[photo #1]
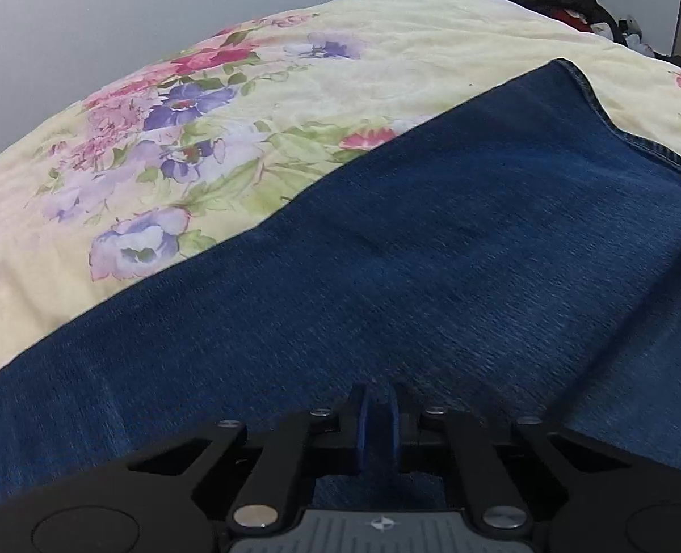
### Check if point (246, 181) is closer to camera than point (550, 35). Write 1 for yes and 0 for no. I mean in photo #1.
1

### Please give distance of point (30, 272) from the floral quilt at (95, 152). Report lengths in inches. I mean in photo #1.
7.1 inches

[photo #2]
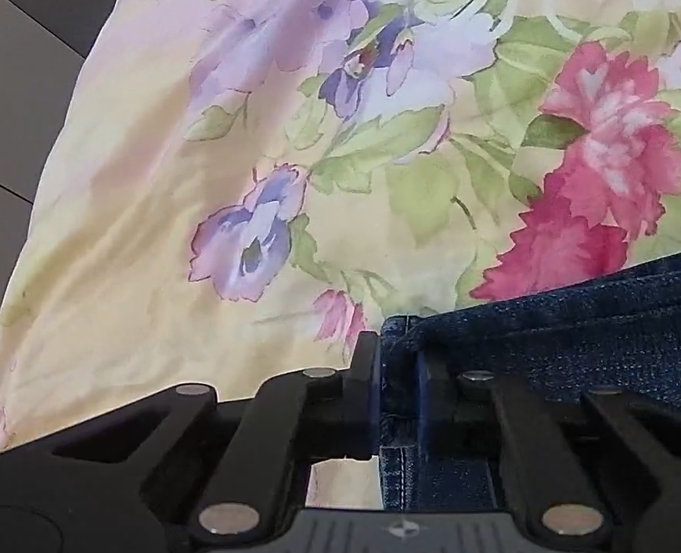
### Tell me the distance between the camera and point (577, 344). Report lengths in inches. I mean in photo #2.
6.3 inches

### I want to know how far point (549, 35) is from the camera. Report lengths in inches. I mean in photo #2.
8.6 inches

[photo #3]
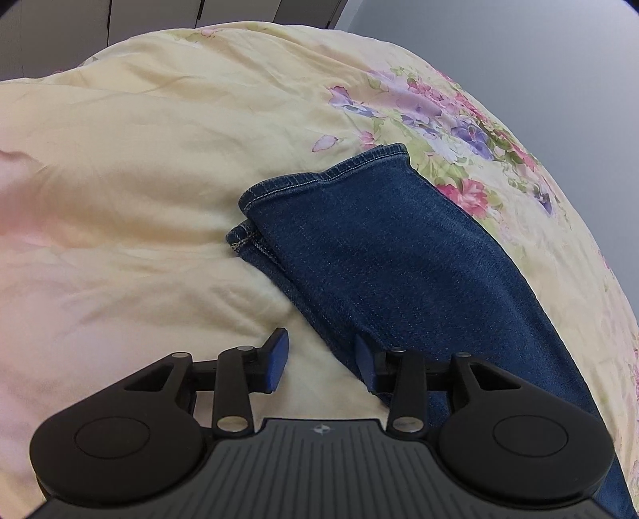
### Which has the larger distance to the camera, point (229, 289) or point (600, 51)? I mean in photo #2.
Point (229, 289)

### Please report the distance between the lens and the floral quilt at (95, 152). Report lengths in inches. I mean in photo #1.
15.5 inches

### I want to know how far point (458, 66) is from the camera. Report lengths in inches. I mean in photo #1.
14.4 inches

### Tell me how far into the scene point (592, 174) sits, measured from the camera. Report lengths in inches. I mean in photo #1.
8.4 inches

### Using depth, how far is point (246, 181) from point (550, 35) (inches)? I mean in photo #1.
17.2 inches

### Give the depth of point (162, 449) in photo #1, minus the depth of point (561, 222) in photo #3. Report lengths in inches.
-15.1 inches

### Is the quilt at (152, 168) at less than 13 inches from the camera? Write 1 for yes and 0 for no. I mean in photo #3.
1

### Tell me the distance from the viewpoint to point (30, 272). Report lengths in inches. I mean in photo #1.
10.7 inches

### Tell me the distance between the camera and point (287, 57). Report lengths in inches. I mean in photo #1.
18.4 inches

